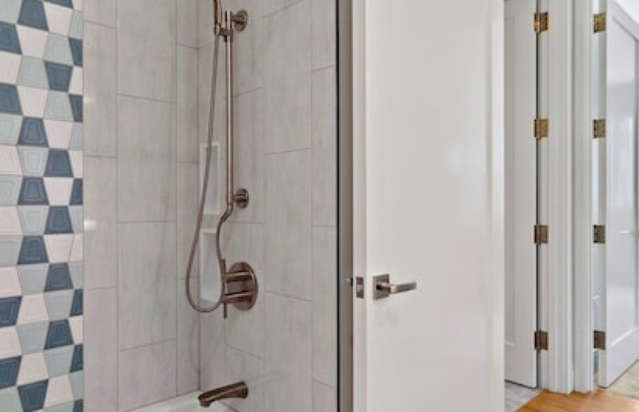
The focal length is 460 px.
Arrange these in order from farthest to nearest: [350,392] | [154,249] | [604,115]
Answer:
[604,115] > [154,249] > [350,392]

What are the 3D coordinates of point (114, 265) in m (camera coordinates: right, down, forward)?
(-0.71, 0.21, 1.55)

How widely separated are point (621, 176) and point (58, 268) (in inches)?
127

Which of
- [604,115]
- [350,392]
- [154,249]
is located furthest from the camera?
[604,115]

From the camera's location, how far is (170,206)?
1.70 meters

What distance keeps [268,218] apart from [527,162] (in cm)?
197

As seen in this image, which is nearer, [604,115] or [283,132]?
[283,132]

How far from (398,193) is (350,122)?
25 cm

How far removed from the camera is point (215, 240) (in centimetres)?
170

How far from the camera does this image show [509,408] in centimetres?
257

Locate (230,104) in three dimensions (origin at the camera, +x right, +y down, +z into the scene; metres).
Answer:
(-0.30, -0.34, 1.56)

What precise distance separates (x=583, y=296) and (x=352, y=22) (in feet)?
7.76

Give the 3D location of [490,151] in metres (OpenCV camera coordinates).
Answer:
(0.63, -0.20, 1.77)

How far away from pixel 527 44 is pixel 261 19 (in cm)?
198

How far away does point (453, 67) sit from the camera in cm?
156

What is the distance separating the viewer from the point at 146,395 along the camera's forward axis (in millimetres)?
1608

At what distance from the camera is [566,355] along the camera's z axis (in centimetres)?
279

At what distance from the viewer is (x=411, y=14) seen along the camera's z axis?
1.36 meters

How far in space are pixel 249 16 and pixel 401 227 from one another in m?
0.89

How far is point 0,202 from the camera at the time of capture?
4.29ft

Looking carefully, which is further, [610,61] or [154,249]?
[610,61]

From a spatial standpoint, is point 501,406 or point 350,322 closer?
point 350,322

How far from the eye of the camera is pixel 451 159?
155 cm
